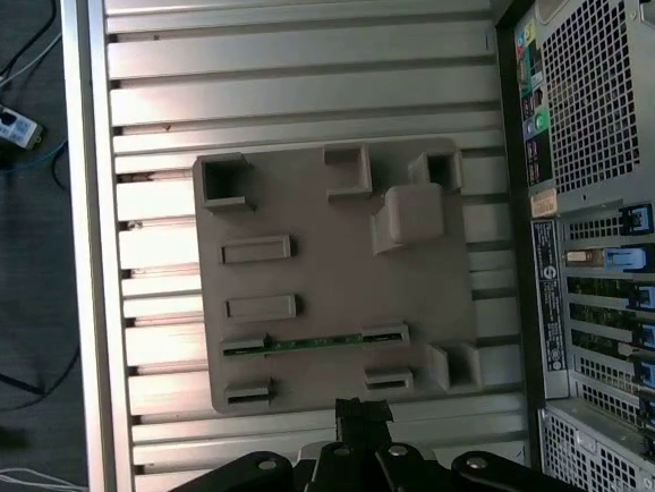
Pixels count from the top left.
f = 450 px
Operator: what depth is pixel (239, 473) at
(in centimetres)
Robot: Looks like 10.0 cm.
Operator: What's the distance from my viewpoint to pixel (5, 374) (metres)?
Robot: 1.170 m.
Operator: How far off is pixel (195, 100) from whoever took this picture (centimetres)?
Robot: I'd say 37.7 cm.
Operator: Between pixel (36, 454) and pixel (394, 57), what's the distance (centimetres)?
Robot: Just about 133.3 cm.
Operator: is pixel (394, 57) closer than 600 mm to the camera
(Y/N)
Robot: Y.
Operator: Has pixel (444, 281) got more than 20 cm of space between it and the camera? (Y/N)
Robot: Y.
